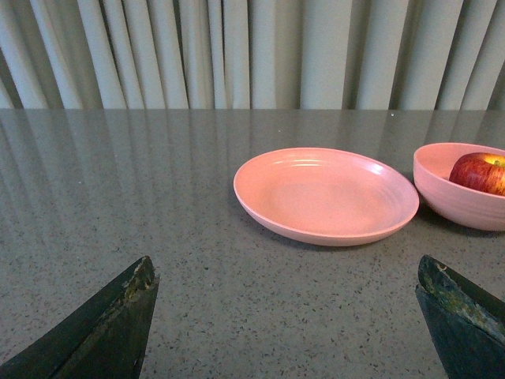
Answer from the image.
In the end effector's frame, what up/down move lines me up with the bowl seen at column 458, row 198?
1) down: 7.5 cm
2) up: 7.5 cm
1
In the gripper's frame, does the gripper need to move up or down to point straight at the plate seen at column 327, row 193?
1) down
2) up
1
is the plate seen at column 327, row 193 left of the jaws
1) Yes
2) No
2
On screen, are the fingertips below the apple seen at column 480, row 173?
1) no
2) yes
2
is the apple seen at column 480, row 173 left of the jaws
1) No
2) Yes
1
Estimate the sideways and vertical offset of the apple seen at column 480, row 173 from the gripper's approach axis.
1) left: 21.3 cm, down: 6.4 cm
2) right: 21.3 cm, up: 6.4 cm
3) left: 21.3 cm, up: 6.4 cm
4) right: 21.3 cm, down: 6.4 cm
4
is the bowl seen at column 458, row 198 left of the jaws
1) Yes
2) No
2
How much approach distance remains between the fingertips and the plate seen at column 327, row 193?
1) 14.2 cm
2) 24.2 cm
2
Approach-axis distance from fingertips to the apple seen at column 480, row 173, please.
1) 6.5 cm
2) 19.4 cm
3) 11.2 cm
2
